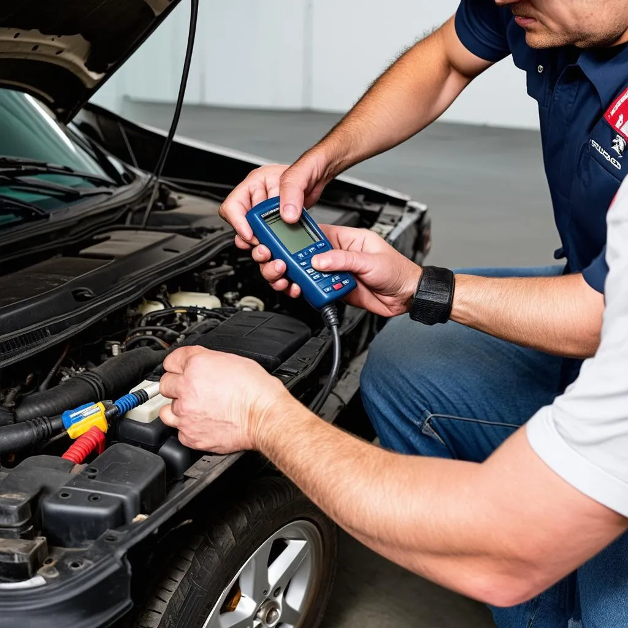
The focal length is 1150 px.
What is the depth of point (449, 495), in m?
1.072
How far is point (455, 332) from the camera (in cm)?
159.9
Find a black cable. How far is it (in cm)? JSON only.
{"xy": [335, 363], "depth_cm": 135.7}
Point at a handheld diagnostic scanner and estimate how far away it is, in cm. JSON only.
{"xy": [298, 253], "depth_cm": 135.4}
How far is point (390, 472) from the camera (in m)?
1.105
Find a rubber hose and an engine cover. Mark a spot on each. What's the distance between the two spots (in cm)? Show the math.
Rubber hose: at (93, 384), depth ≈ 131.4 cm
Engine cover: at (260, 338), depth ≈ 145.7 cm
Offset in the image plane ≈ 19.2 cm
Depth offset = 145.7 - 131.4 = 14.3 cm
Total distance = √(offset in the image plane² + depth offset²) = √(19.2² + 14.3²) = 23.9 cm
